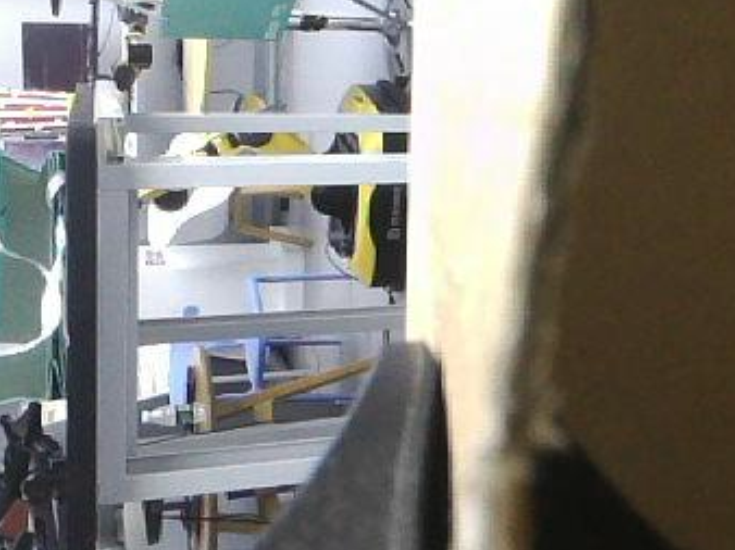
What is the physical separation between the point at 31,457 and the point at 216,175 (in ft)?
3.66

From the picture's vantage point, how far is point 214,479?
2246 millimetres

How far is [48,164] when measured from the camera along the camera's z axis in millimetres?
2169

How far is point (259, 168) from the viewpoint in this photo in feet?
6.95

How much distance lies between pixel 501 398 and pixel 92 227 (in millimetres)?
2005

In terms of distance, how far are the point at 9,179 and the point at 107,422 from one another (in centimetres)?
50.8

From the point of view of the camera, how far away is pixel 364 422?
0.10m

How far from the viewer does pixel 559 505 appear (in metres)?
0.08

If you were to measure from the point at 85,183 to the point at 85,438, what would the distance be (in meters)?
0.47

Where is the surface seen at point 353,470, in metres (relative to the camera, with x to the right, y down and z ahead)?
(-0.001, 0.016, 0.091)

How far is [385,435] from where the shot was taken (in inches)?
3.76

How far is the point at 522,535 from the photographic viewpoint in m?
0.08

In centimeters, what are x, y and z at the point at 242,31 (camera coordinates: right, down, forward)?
(-38.7, -74.9, 327.6)

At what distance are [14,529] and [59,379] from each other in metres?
0.30

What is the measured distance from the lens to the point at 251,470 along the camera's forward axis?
2268mm

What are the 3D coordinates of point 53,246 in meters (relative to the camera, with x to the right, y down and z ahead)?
(-0.614, -0.060, 2.175)

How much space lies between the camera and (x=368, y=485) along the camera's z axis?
88mm
